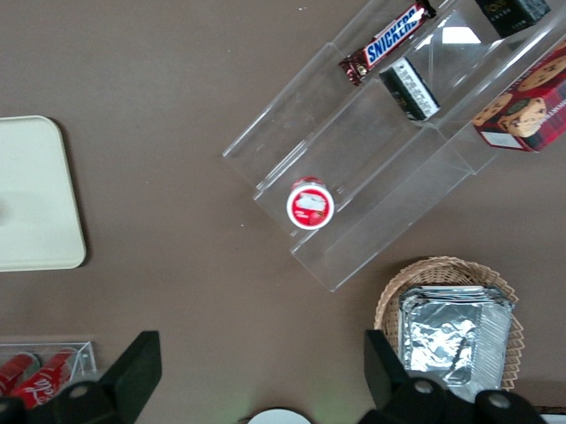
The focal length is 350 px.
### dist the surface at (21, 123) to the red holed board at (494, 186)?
Not in the image

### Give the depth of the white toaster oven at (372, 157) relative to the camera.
No white toaster oven visible

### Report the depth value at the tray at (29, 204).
60.7 cm

